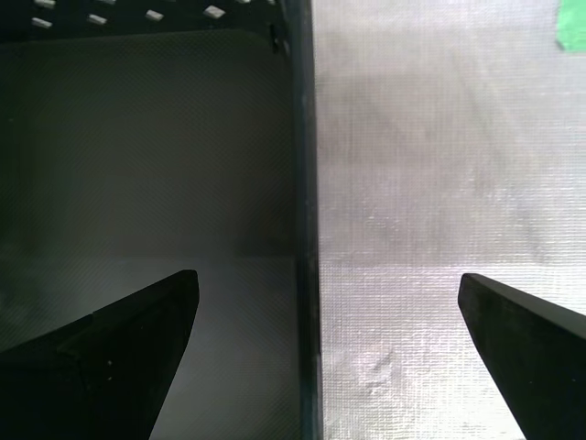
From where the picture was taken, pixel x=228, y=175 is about 0.122m away.
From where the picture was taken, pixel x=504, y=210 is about 0.119m away.
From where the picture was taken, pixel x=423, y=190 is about 0.120m away.
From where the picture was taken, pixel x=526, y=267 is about 0.120m away.
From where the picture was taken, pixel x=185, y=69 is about 0.120m away.
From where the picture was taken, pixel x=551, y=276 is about 0.120m away.
